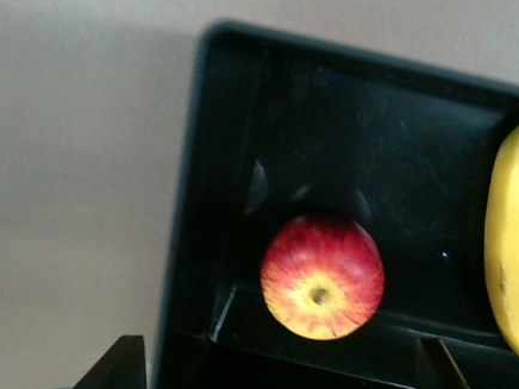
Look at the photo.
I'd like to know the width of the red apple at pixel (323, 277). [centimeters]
7.2 cm
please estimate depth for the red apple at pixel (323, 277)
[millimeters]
257 mm
